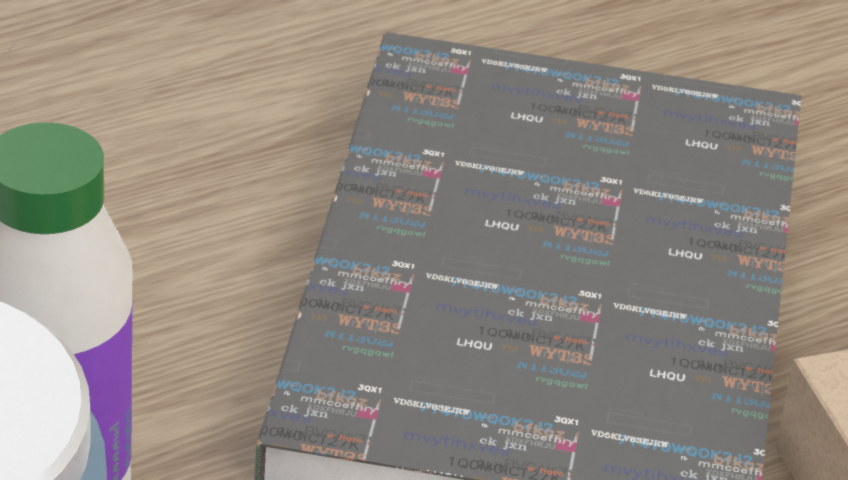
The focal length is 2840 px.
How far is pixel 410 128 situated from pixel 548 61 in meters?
0.06

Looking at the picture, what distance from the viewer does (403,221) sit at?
0.88 meters

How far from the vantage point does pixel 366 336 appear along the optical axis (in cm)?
83.4

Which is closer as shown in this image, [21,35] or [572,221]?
[572,221]

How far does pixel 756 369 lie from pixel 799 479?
36 mm

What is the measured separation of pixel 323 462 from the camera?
2.623 feet

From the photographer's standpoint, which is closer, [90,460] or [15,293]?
[90,460]

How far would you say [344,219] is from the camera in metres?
0.88

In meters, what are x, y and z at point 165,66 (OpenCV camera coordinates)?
(-0.087, -0.059, 0.960)

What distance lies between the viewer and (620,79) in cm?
94.3

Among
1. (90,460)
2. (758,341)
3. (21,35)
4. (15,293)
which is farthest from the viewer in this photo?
(21,35)

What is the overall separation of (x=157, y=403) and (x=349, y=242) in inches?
3.20

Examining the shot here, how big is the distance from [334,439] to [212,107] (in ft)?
0.60

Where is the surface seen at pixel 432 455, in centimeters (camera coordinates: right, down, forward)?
(0.2, 6.0, 79.7)

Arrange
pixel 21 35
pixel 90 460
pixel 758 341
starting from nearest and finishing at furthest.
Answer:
pixel 90 460, pixel 758 341, pixel 21 35

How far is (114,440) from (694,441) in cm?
16.6

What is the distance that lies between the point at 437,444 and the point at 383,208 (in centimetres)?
10.6

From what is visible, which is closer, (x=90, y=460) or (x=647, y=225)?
(x=90, y=460)

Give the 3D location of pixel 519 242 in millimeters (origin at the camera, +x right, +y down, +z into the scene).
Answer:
(29, 1, 873)

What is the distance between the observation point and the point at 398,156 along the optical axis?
2.961 feet

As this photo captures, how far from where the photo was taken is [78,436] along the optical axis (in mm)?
635

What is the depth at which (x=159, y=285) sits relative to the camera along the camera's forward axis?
872 mm

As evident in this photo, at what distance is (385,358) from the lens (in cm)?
82.8
